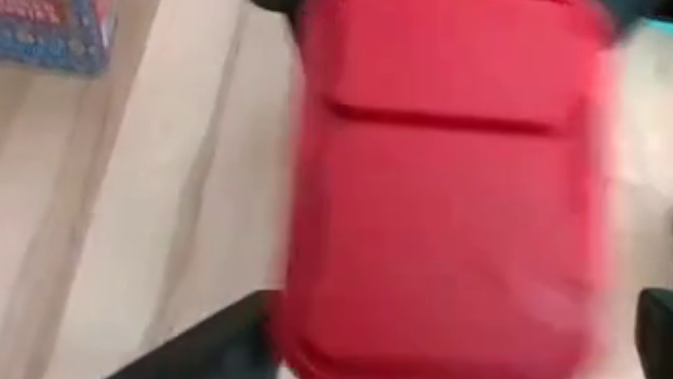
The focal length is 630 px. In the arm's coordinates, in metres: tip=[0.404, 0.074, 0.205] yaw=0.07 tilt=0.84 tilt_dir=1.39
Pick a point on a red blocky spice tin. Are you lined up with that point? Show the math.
Red blocky spice tin: at (439, 298)
Where the gripper would land if it went straight down: (457, 315)
Error right in the image ≈ -0.011 m
Error up in the image ≈ -0.005 m (as if seen from straight overhead; perspective puts the point's pixel above the landing spot)
Image right, in the arm's axes = (cos(yaw), sin(yaw)) = (cos(0.07), sin(0.07)) = (0.998, 0.070)
Image up, in the arm's axes = (-sin(yaw), cos(yaw)) = (-0.070, 0.998)
Move = error right · image right + error up · image up = -0.011 · (0.998, 0.070) + (-0.005) · (-0.070, 0.998) = (-0.011, -0.006) m
New position = tip + move = (0.404, 0.074) + (-0.011, -0.006) = (0.393, 0.068) m
Length of the move = √((-0.011)² + (-0.006)²) = 0.013 m
Lined up (within 0.02 m)? 0.013 < 0.02, so yes
